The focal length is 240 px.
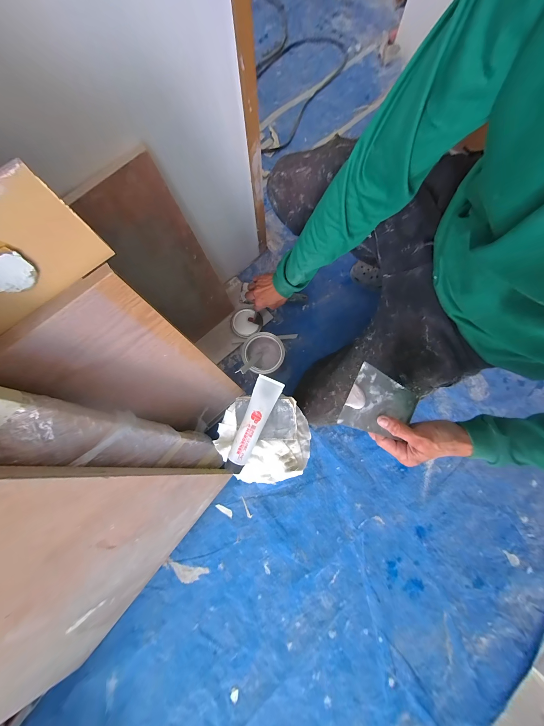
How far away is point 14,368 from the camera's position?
237 mm

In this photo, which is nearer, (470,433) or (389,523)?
(470,433)

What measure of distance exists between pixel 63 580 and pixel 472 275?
0.741 meters

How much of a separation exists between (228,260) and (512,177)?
0.611 metres

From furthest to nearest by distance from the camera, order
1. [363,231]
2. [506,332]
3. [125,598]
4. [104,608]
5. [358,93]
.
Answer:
[358,93] > [125,598] > [104,608] > [363,231] > [506,332]

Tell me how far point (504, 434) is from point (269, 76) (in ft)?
4.490

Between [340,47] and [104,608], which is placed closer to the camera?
[104,608]

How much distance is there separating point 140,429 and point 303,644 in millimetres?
674

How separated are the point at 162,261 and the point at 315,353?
45.0 cm

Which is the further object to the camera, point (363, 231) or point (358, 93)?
point (358, 93)

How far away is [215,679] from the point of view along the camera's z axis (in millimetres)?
561

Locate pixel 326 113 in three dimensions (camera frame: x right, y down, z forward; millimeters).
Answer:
(202, -917, 878)

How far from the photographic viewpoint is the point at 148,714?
0.547m

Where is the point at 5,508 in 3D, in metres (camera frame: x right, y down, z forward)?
(-0.265, 0.144, 0.237)

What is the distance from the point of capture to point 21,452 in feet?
0.790

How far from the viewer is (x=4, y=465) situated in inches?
9.14

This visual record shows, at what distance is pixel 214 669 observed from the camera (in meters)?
0.566

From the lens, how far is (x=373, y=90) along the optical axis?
35.03 inches

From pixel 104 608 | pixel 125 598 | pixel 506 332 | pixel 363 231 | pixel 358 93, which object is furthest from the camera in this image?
pixel 358 93

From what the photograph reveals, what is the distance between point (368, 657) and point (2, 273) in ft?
3.152

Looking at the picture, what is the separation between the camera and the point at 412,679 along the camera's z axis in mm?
540

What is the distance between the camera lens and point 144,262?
1.437 ft

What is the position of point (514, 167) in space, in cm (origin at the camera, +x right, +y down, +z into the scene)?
(20.8, -16.7, 20.4)
